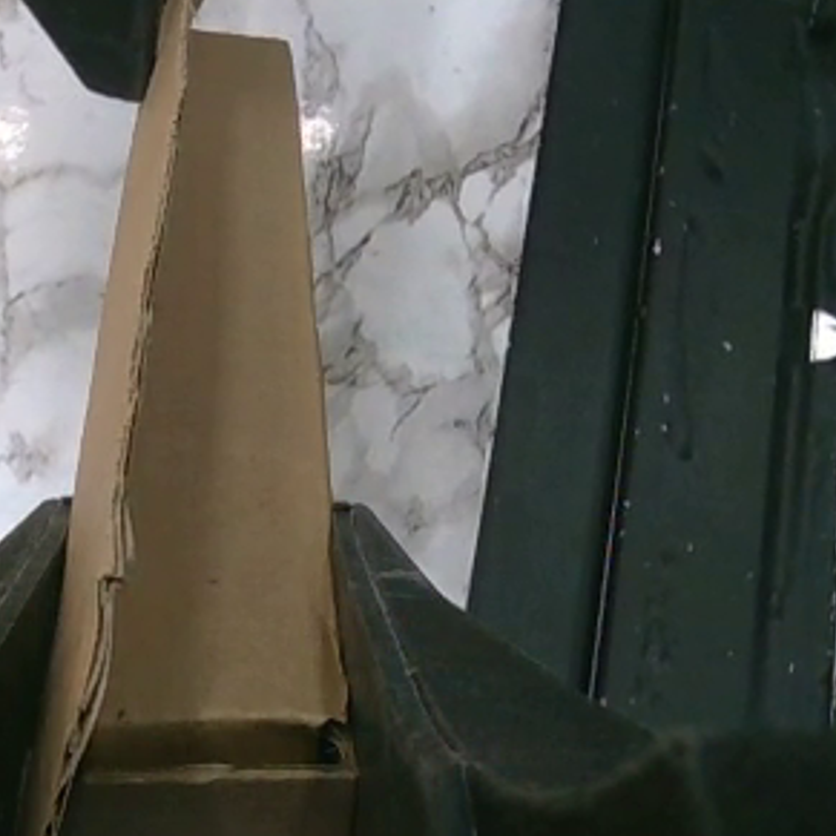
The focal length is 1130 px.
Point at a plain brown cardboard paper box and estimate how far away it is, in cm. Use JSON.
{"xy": [199, 696], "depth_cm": 11.3}
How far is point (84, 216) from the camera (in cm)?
37.4
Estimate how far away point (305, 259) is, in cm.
17.4
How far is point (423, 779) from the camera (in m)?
0.066
